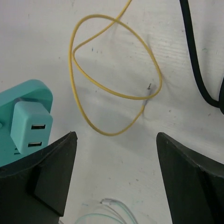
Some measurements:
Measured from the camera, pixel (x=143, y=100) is 24.2 cm away.
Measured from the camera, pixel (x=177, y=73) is 21.2 cm away.
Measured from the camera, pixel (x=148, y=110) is 23.9 cm away.
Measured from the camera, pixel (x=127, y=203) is 27.6 cm away.
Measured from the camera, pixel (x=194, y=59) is 18.2 cm away.
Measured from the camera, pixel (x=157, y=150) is 14.5 cm away.
